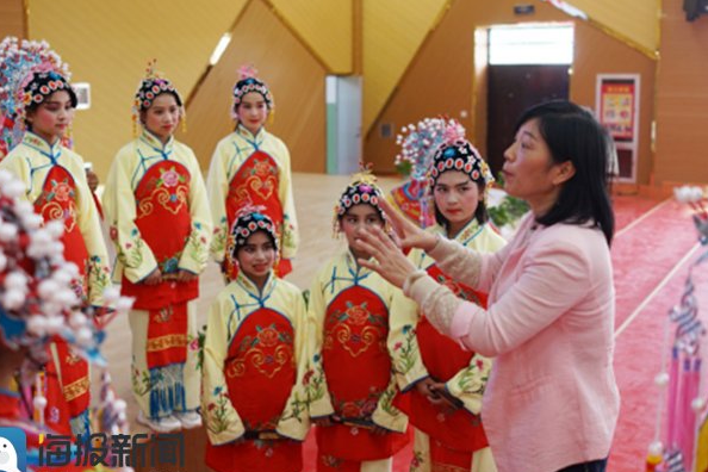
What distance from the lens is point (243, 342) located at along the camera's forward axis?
2.85 m

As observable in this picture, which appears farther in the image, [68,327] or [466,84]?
[466,84]

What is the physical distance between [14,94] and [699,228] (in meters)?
3.22

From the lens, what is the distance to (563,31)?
11607mm

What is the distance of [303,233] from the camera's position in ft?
25.7

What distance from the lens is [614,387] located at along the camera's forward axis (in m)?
2.05

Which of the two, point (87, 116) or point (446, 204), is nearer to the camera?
point (446, 204)

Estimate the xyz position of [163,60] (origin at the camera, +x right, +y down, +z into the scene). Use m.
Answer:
(-1.92, -1.78, 9.16)

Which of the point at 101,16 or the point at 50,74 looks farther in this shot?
the point at 101,16

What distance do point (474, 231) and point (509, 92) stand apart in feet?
31.3

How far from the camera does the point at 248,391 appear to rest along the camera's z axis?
9.31 feet

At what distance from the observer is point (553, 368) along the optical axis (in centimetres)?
199

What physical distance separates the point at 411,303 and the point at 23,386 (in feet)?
4.73

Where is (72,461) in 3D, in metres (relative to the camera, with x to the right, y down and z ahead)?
(-0.50, 0.40, 1.63)

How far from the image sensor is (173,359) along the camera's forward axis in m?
4.11

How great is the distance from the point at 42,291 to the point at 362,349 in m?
1.57

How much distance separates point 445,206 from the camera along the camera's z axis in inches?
115

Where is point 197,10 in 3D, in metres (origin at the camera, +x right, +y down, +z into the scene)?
(-1.64, -2.36, 9.49)

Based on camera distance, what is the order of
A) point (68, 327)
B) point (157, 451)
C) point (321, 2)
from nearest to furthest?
point (68, 327)
point (157, 451)
point (321, 2)

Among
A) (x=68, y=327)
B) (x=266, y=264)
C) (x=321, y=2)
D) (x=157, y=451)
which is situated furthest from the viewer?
(x=321, y=2)

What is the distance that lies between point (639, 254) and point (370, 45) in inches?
234

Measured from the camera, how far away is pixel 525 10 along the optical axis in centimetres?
1161

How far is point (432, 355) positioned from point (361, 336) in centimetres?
23
